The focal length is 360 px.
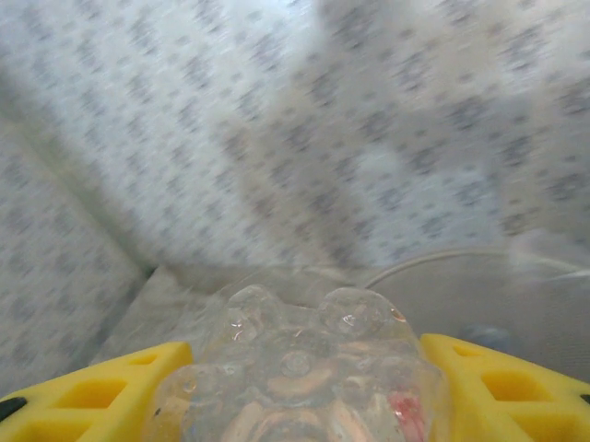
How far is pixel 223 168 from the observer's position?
0.633 metres

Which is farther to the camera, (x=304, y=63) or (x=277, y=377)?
(x=304, y=63)

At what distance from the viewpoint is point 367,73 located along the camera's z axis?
0.450m

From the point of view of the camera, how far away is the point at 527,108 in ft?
1.385

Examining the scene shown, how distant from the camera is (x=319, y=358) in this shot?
0.081 meters

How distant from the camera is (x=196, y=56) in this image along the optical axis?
501 millimetres

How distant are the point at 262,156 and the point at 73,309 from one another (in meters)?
0.563

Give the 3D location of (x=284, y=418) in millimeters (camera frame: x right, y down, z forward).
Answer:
(-2, 39, 70)

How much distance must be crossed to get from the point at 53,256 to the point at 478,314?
31.31 inches

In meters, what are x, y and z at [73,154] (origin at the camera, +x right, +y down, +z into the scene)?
(-0.455, -0.137, 0.729)

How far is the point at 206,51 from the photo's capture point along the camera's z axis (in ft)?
1.615

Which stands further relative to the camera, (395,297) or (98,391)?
(395,297)

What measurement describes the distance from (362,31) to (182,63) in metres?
0.261

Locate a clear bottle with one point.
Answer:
(305, 387)

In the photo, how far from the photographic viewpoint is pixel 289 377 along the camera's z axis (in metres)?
0.078

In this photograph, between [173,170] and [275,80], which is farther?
[173,170]

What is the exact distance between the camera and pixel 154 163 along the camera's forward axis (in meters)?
0.677

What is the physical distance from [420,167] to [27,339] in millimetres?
793
